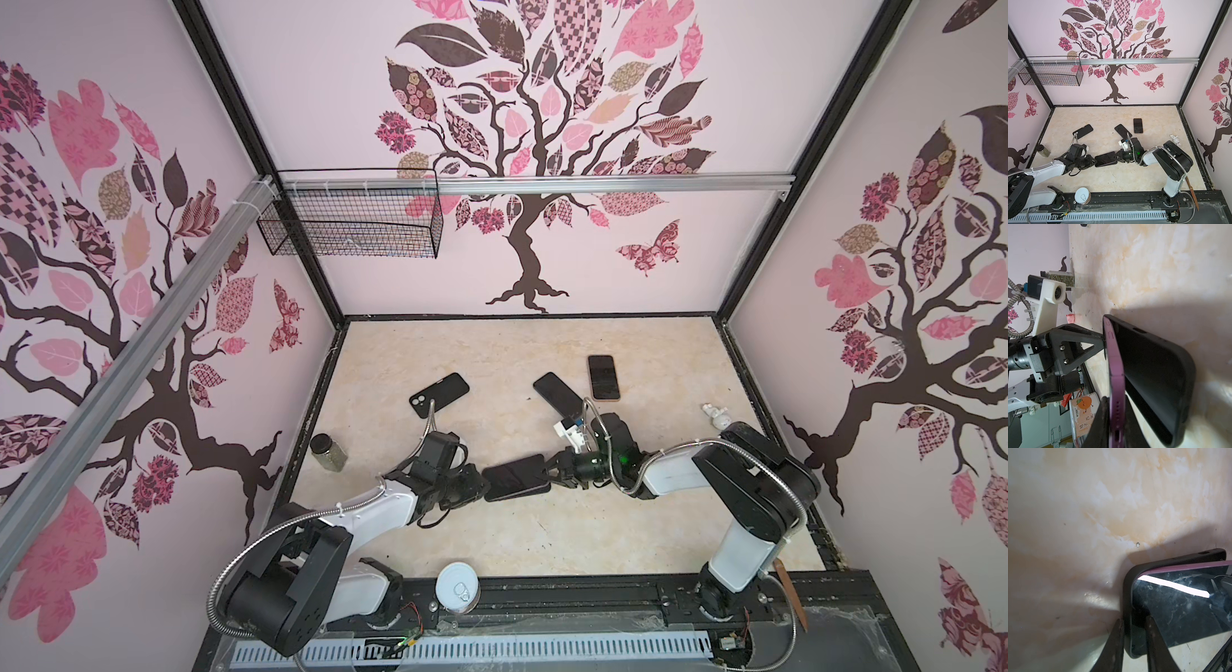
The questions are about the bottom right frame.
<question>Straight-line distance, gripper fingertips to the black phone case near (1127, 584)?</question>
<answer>The straight-line distance between the gripper tips and the black phone case near (1127, 584) is 3.3 cm.</answer>
